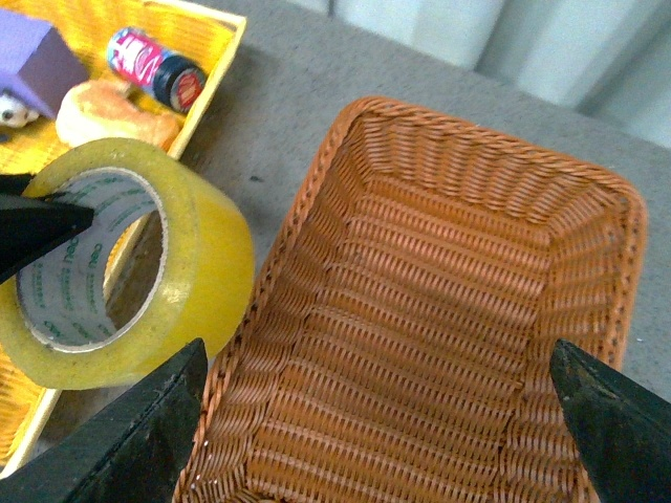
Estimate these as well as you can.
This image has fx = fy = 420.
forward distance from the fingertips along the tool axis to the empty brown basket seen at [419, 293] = 7.9 in.
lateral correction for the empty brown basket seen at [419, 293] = Right.
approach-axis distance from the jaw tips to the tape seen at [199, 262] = 2.7 in.
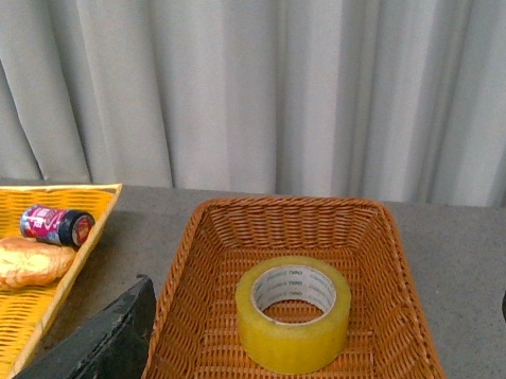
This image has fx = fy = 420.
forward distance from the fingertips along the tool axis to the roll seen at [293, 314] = 9.9 in.
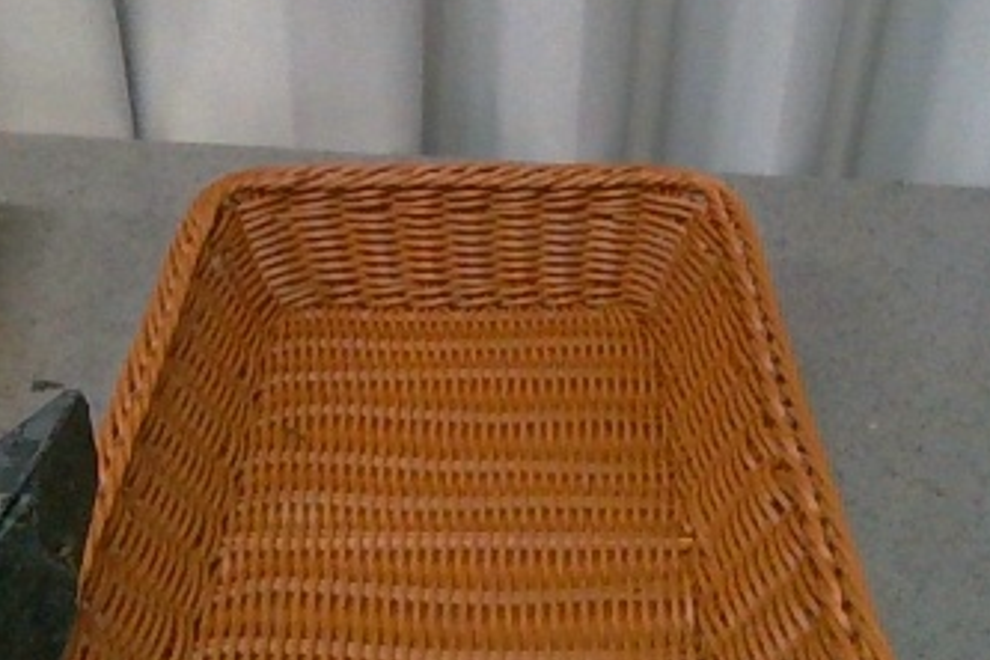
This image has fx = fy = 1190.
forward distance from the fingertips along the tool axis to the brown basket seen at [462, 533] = 9.0 in.
